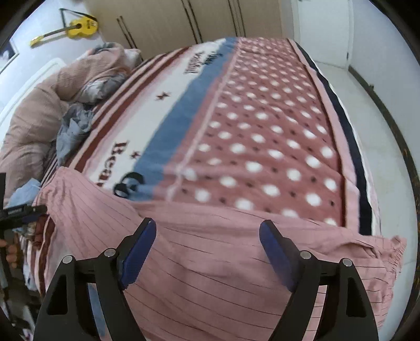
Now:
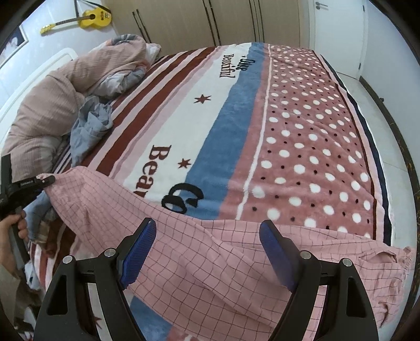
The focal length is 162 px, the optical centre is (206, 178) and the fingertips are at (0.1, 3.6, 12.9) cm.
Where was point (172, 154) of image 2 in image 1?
[128, 148]
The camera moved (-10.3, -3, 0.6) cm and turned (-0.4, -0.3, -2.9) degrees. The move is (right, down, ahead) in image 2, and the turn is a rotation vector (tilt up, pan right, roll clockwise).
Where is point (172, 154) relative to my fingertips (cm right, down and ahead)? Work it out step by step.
In image 1: (128, 148)
Lens distortion: too large to triangulate
Estimated depth ≈ 32.8 cm
Right of the camera = (x - centre x) * depth / focal length = (172 - 206) * 32.8 / 162 = -6.9 cm
Down from the camera = (y - centre y) * depth / focal length = (154 - 178) * 32.8 / 162 = -4.9 cm
Offset = (right, down, depth) - fingertips = (-6.9, -4.9, 32.8) - (0.1, 3.6, 12.9) = (-7.0, -8.5, 19.9) cm
Between the fingers? no
